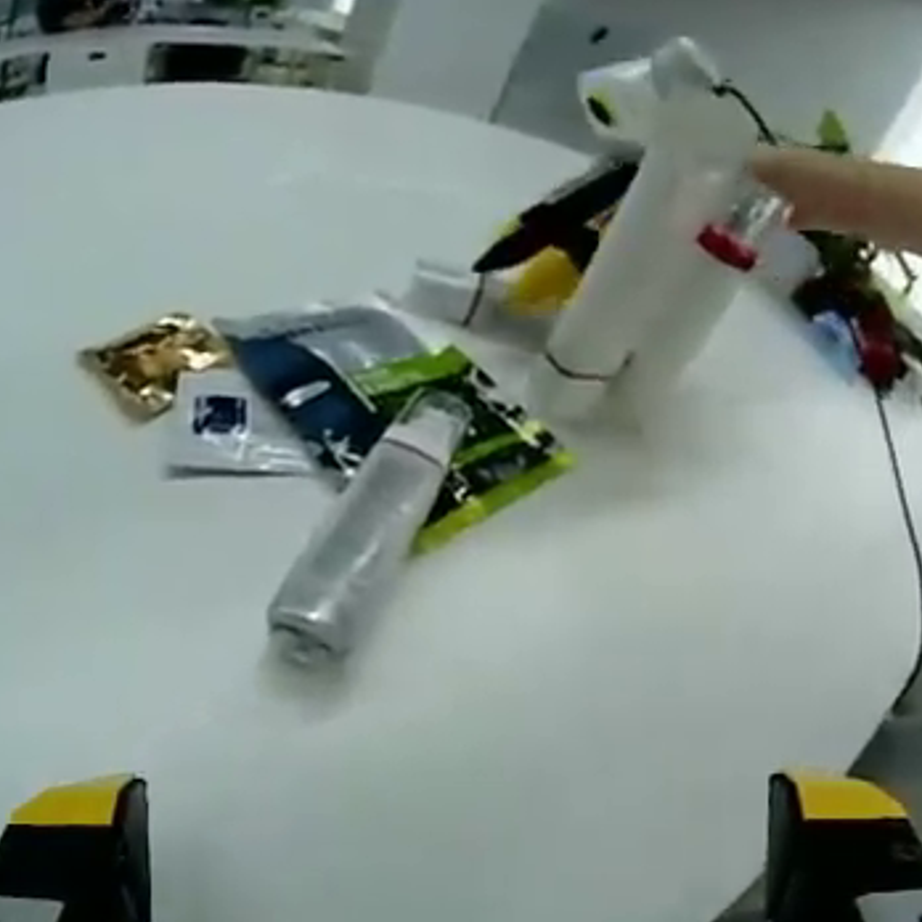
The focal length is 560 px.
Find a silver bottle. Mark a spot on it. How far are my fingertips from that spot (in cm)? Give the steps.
Where the fingertips would meet: at (432, 761), depth: about 12.4 cm
Silver bottle: at (366, 528), depth: about 17.4 cm
Ahead = object depth - fingertip depth = 17.4 - 12.4 = 5.0 cm
Right of the fingertips: about -2.1 cm
Down from the fingertips: about -5.5 cm
Straight-line distance = sqrt(ahead^2 + right^2 + down^2) = sqrt(5.0^2 + (-2.1)^2 + (-5.5)^2) = 7.7 cm
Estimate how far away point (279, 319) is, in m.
0.271
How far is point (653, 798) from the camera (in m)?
0.181
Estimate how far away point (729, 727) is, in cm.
21.2
